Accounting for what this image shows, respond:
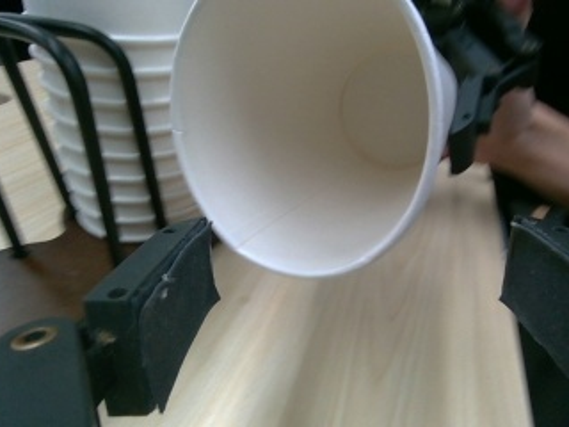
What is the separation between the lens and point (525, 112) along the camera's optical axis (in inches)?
9.29

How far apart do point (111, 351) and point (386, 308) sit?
0.594 ft

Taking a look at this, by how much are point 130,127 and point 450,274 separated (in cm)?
20.8

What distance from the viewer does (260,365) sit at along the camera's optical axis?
7.34 inches

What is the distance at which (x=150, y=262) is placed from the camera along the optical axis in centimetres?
7.2

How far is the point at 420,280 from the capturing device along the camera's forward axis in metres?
0.24

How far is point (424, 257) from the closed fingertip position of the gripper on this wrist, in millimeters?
166

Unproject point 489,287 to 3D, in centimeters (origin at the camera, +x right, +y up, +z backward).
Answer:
(13.3, -4.8, -23.7)

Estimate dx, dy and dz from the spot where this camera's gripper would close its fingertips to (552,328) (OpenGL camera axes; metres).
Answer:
(0.031, -0.015, 0.042)

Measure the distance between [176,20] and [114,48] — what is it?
32 mm

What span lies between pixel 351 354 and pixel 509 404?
0.256ft

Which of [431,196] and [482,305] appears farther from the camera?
[431,196]

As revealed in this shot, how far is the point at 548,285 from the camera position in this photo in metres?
0.07

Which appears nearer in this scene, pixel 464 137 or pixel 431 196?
pixel 464 137

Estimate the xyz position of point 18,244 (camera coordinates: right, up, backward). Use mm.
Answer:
(-140, -17, -218)

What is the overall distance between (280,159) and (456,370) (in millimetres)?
138

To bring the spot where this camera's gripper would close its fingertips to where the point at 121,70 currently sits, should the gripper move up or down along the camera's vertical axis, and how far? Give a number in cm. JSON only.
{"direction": "up", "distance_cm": 6.9}

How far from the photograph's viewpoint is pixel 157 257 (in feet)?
0.24

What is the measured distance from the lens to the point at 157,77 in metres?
0.19

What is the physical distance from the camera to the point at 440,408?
171 millimetres

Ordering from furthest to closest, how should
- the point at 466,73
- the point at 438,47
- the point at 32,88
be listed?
1. the point at 32,88
2. the point at 438,47
3. the point at 466,73

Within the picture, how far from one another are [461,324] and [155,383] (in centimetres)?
19.2

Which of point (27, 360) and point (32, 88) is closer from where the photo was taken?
point (27, 360)

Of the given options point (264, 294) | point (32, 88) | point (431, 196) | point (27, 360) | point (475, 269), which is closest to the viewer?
point (27, 360)

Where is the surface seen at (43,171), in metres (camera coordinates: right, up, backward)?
(-0.186, 0.033, -0.318)

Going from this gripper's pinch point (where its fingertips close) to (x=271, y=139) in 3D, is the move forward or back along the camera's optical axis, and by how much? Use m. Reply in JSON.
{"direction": "forward", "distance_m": 0.046}

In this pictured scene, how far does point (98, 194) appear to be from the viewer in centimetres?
17.4
